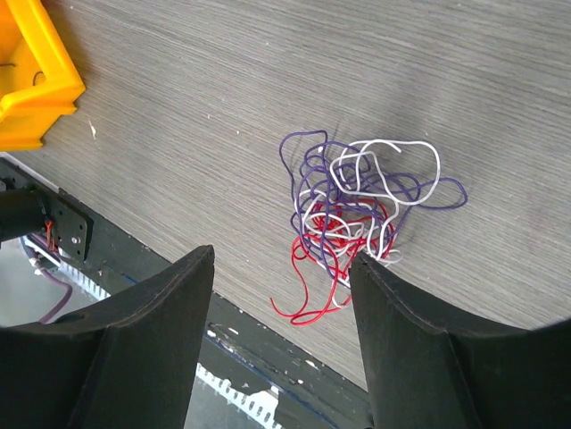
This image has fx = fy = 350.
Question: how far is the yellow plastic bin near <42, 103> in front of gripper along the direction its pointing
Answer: approx. 0.235 meters

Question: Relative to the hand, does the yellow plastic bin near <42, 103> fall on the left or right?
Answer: left

